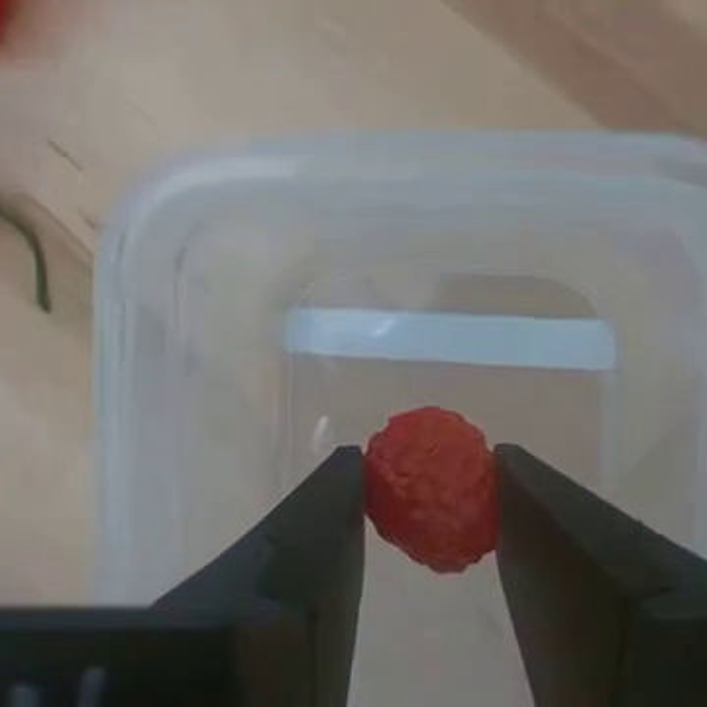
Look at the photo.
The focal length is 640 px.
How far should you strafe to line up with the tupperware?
Right: 1.1 centimetres.

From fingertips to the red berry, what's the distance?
1.0 centimetres.

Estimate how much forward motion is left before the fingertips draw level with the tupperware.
5.7 centimetres.

